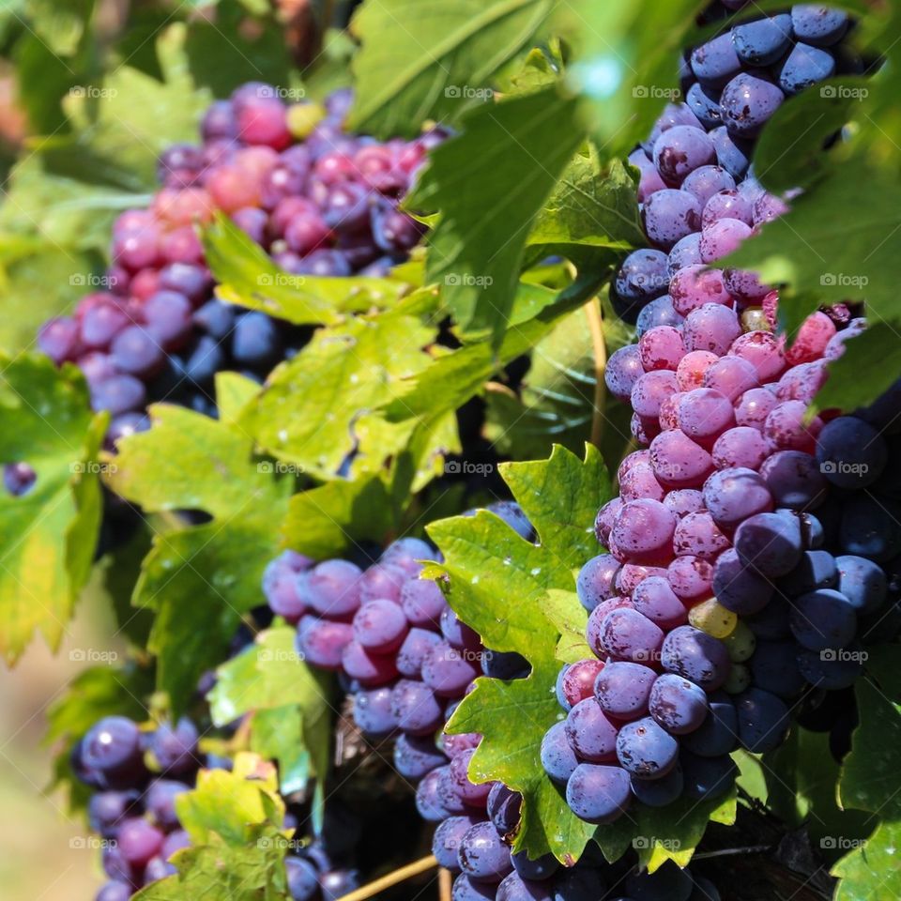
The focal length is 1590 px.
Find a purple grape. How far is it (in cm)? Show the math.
Pixel: (695, 657)
Edge pixels: (664, 638), (726, 676)
Apparent size = √((726 − 664)² + (676 − 638)²) = 73 px
Actual size ≈ 1.7 cm
Distance from the camera = focal length × actual size ÷ apparent size = 1590 × 1.7 ÷ 73 = 37.0 cm
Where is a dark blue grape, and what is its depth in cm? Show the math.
Pixel: (762, 39)
Edge pixels: (736, 53), (790, 25)
Apparent size = √((790 − 736)² + (53 − 25)²) = 61 px
Actual size ≈ 1.5 cm
Distance from the camera = focal length × actual size ÷ apparent size = 1590 × 1.5 ÷ 61 = 39.1 cm
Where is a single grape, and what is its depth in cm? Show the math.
Pixel: (598, 792)
Edge pixels: (566, 789), (629, 795)
Apparent size = √((629 − 566)² + (795 − 789)²) = 63 px
Actual size ≈ 1.5 cm
Distance from the camera = focal length × actual size ÷ apparent size = 1590 × 1.5 ÷ 63 = 37.9 cm
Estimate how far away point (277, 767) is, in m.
0.53
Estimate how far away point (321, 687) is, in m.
0.51
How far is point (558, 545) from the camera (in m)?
0.43
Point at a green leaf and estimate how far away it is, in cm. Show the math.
Pixel: (524, 630)
Edge pixels: (518, 847), (526, 464)
Apparent size = √((526 − 518)² + (847 − 464)²) = 383 px
Actual size ≈ 10.0 cm
Distance from the camera = focal length × actual size ÷ apparent size = 1590 × 10.0 ÷ 383 = 41.5 cm
